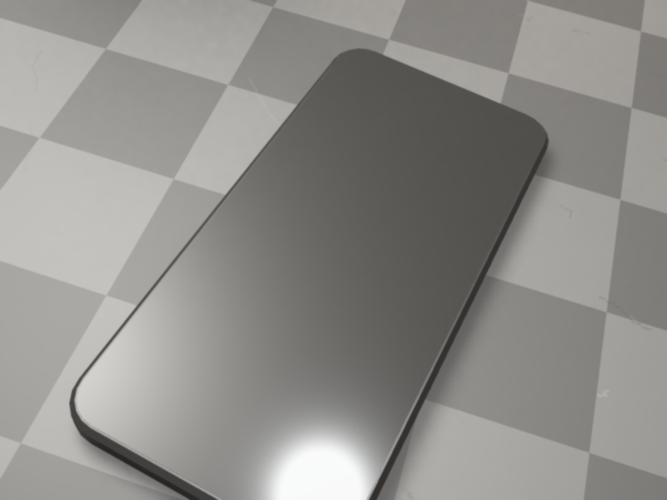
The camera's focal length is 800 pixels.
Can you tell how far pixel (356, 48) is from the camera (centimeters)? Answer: 27.3cm
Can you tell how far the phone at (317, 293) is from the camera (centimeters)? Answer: 21.4cm
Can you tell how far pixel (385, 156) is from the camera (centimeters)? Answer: 24.6cm
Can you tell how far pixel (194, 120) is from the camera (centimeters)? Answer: 25.8cm
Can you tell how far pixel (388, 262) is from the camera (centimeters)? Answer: 22.2cm
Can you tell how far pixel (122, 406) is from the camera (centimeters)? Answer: 19.1cm
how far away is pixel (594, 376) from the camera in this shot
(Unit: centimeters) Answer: 21.7cm
